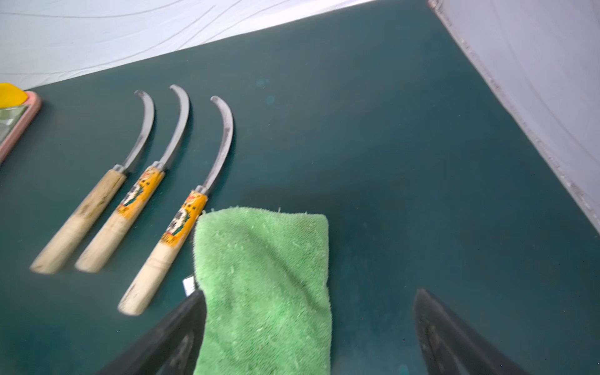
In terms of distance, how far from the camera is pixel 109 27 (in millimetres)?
393

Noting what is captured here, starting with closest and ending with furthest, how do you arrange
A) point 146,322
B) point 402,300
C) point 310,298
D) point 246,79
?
1. point 310,298
2. point 402,300
3. point 146,322
4. point 246,79

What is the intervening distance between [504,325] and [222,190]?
32.2 centimetres

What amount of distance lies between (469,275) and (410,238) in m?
0.060

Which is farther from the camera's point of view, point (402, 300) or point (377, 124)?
point (377, 124)

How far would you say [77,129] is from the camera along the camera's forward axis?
0.370 metres

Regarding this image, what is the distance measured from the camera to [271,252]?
0.605 feet

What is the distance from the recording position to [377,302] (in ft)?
0.680

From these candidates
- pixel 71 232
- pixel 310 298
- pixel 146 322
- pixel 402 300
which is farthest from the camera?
pixel 71 232

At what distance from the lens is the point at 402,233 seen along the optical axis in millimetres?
231

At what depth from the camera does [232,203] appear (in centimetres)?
27.2

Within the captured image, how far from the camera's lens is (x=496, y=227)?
22.2 cm

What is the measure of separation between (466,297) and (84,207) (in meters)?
0.450

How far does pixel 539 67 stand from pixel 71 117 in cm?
72.5

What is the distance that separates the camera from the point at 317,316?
0.579ft

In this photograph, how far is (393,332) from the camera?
196mm

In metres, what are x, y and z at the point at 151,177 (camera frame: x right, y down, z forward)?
(-0.207, -0.008, 0.284)

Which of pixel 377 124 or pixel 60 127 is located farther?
pixel 60 127

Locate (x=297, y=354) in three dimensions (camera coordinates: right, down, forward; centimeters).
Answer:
(-0.5, 12.4, 16.4)

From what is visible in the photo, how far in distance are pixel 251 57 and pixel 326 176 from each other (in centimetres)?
26.8

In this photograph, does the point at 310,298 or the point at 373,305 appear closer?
the point at 310,298

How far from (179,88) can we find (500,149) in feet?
1.615

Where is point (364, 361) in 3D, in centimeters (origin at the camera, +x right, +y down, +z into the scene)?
(5.5, 14.9, 19.0)
